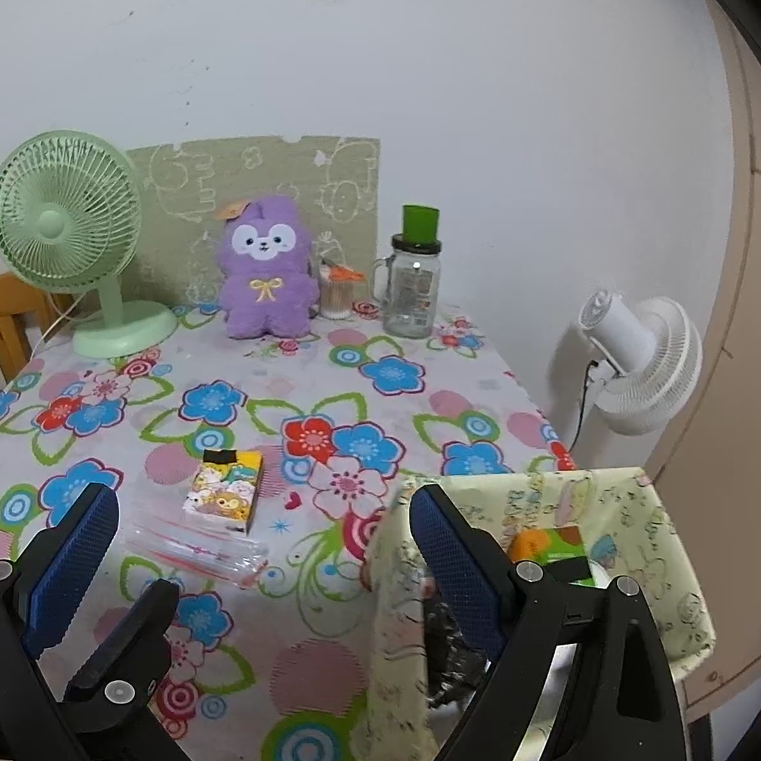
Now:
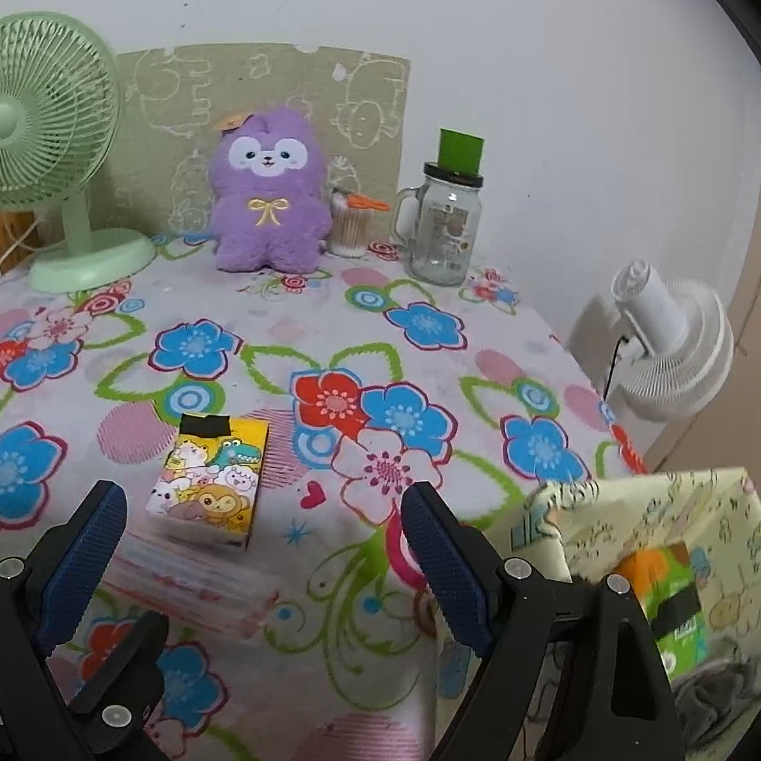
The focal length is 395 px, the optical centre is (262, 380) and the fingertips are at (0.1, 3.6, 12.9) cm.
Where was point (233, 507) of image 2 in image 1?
[238, 506]
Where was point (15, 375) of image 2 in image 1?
[75, 424]
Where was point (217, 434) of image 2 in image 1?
[227, 462]
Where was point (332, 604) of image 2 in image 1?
[303, 568]
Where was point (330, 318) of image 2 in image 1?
[314, 374]
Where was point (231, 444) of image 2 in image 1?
[237, 468]
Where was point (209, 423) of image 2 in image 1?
[222, 455]
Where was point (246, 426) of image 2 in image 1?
[248, 456]
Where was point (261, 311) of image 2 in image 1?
[262, 371]
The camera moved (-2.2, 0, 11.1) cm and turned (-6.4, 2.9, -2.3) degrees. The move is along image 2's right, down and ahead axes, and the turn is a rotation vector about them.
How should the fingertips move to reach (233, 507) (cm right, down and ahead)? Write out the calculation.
In image 1: (238, 506)
Lens distortion: small
Corrected for the turn = (238, 506) rotated by (6.4, -2.9, 2.3) degrees = (215, 458)
Parallax in y = 458 - 507 = -49 px
Pixels from centre = 458 - 380 = 78 px
Depth = (focal length · move down - pixels from centre · move ahead) / parallax = (395 · 0 - 78 · 11.1) / (-49) = (0 - 865.8) / (-49) = -865.8 / (-49) = 17.7 cm
Right of the camera ≈ -1.4 cm
Down from the camera ≈ 5.9 cm
From the fingertips = (right, down, depth) - fingertips = (-1.4, 5.9, 17.7) - (0.1, 3.6, 12.9) = (-1.5, 2.3, 4.8) cm
Would closing now pinch that exact spot? no
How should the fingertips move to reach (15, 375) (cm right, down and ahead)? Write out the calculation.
In image 1: (75, 424)
Lens distortion: too large to triangulate
Estimated depth ≈ 28.9 cm
Right of the camera ≈ -21.1 cm
Down from the camera ≈ -0.4 cm
From the fingertips = (right, down, depth) - fingertips = (-21.1, -0.4, 28.9) - (0.1, 3.6, 12.9) = (-21.2, -4.0, 16.0) cm
Would closing now pinch that exact spot? no
